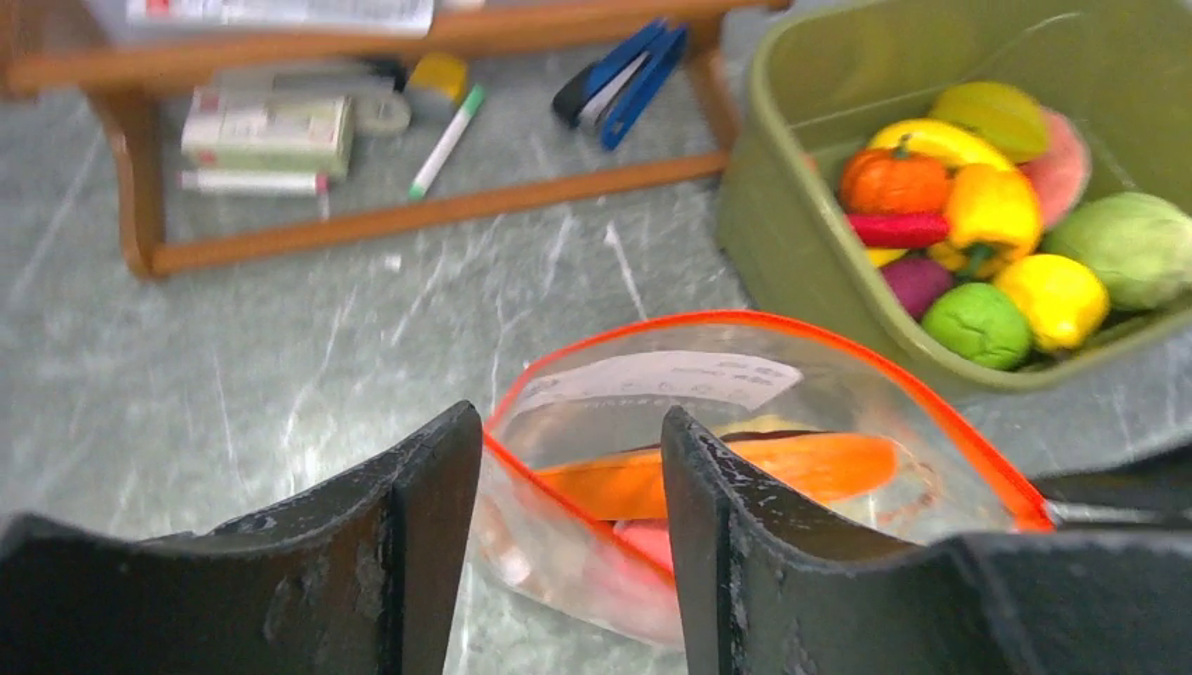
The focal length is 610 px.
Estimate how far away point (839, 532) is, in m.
0.074
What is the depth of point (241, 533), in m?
0.073
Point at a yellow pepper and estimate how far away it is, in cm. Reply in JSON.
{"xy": [991, 211], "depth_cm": 45.3}
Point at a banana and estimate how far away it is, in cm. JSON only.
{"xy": [936, 139], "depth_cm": 50.4}
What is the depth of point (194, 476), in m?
0.404
